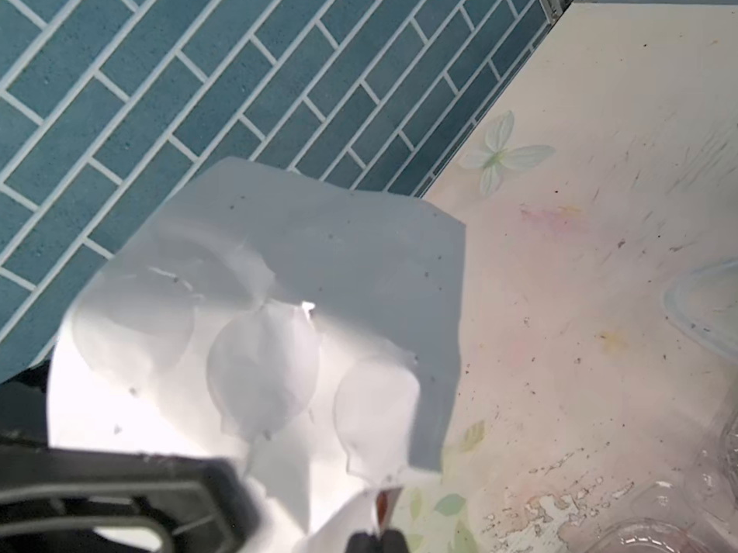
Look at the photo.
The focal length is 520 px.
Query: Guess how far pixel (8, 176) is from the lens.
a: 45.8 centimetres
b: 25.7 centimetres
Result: a
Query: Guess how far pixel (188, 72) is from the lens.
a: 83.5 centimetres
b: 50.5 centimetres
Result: b
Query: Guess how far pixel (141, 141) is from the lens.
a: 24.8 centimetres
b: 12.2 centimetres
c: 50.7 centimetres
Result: c
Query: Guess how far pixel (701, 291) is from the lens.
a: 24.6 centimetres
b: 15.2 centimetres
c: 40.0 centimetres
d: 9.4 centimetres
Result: c
